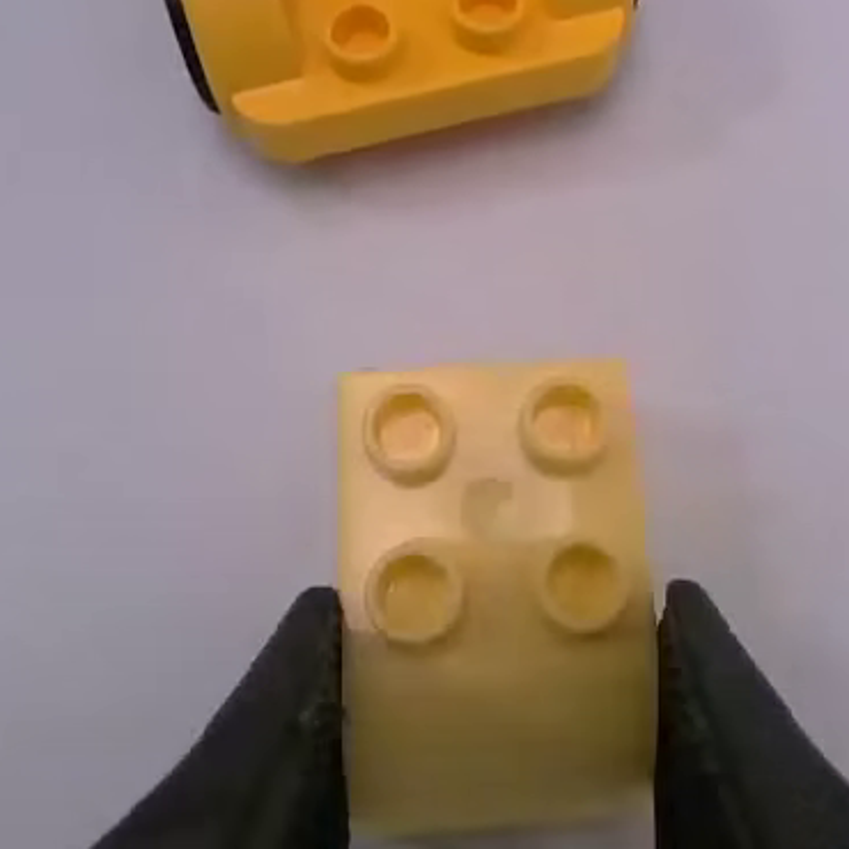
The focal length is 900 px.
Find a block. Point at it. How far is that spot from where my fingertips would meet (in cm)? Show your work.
Where the fingertips would meet: pixel (507, 638), depth: about 9.5 cm
Block: pixel (494, 574), depth: about 9.0 cm
Forward = object depth - fingertip depth = 9.0 - 9.5 = -0.5 cm
Right of the fingertips: about -0.1 cm
Down from the fingertips: about -0.8 cm
Distance = sqrt(forward^2 + right^2 + down^2) = sqrt((-0.5)^2 + (-0.1)^2 + (-0.8)^2) = 0.9 cm
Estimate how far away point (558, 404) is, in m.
0.097
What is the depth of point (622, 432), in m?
0.095
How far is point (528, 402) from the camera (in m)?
0.094
